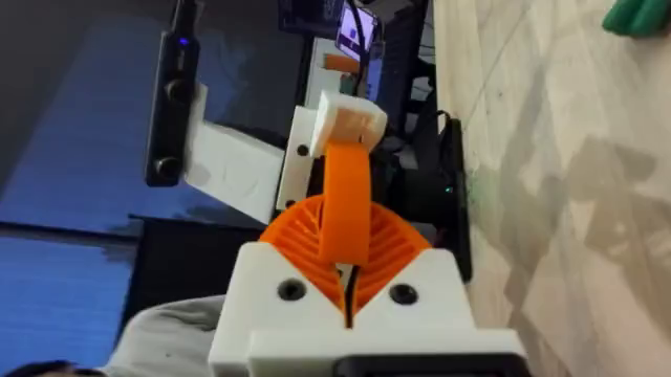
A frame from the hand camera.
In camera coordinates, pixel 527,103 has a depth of 32.9 centimeters.
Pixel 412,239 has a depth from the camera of 16.4 centimeters.
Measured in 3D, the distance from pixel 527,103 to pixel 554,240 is 12.4 centimeters.
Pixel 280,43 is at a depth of 259.0 centimeters.
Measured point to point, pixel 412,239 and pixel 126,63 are 269.7 centimeters apart.
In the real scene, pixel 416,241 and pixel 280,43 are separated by 264.9 centimeters, point to point.
